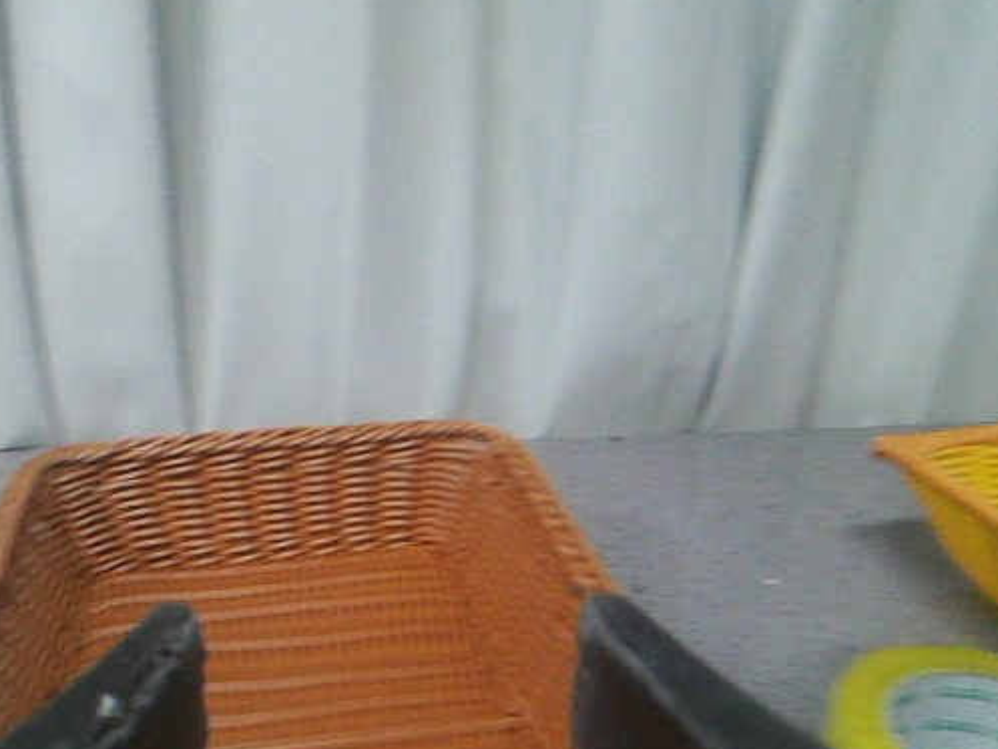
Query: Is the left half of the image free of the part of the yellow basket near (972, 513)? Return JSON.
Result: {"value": "yes"}
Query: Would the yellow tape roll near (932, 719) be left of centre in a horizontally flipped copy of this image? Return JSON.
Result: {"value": "yes"}
